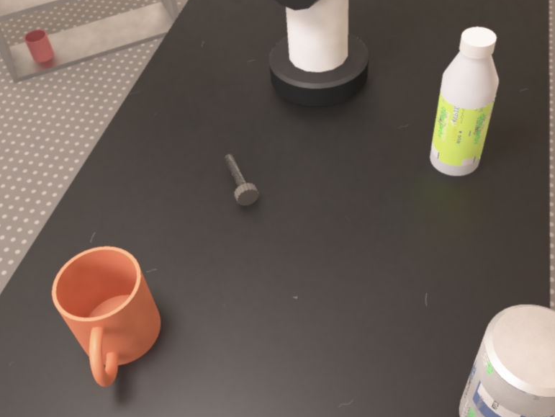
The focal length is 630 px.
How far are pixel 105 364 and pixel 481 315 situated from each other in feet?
1.101

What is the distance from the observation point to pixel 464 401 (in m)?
0.477

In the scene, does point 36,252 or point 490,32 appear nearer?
point 490,32

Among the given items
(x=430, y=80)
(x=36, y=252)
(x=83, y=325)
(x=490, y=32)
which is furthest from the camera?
(x=430, y=80)

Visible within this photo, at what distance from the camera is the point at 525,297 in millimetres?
566

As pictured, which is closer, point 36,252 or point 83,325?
point 83,325

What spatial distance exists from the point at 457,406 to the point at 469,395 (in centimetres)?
5.2

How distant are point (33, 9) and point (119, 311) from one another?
1.640 m

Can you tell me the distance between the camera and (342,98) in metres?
0.747

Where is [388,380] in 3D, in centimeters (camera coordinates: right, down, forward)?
(9.3, 14.4, 52.5)

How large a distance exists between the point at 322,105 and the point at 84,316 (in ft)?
1.195

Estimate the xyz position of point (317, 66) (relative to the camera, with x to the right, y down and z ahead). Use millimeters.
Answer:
(47, -166, 735)

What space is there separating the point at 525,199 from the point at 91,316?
1.453ft

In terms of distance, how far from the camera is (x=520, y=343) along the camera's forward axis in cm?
40.6

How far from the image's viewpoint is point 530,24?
2.721ft

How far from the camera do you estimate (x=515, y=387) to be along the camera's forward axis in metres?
0.392

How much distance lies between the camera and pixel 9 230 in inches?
63.20

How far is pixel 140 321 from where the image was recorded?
1.734 feet

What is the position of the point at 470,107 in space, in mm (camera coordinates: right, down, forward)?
(183, -96, 595)

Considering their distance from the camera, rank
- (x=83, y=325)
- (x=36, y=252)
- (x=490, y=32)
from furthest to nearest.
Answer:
(x=36, y=252) > (x=490, y=32) > (x=83, y=325)

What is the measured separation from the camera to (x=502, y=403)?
41.5cm

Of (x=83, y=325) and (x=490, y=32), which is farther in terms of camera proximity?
(x=490, y=32)

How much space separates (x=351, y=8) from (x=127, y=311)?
0.572 metres
